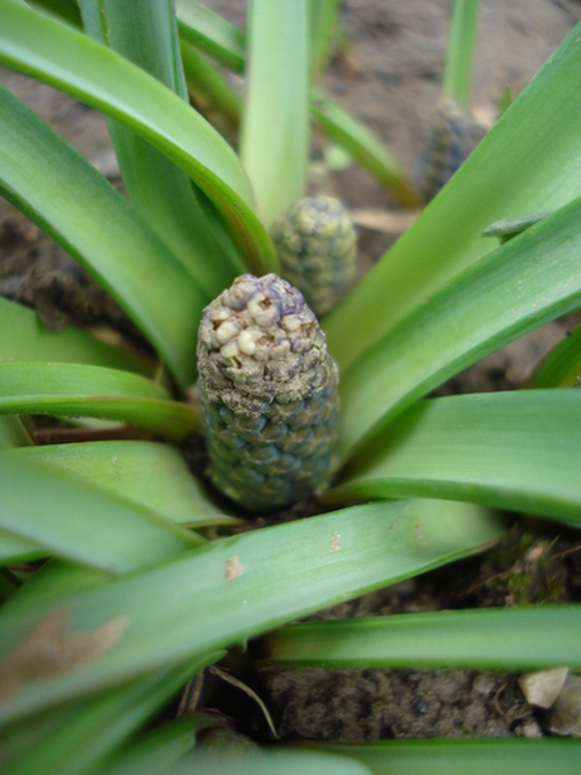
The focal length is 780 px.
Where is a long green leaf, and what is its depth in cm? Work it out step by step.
Pixel: (134, 477)
Edge pixels: (14, 450), (235, 521)
Apparent span = √((235 - 14)² + (521 - 450)²) = 232 px
True span ≈ 2.1 cm
Distance from the camera = focal length · true span / apparent span = 780 · 2.1 / 232 = 7.1 cm
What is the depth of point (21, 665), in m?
0.05
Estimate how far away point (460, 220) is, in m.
0.07
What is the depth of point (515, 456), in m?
0.06
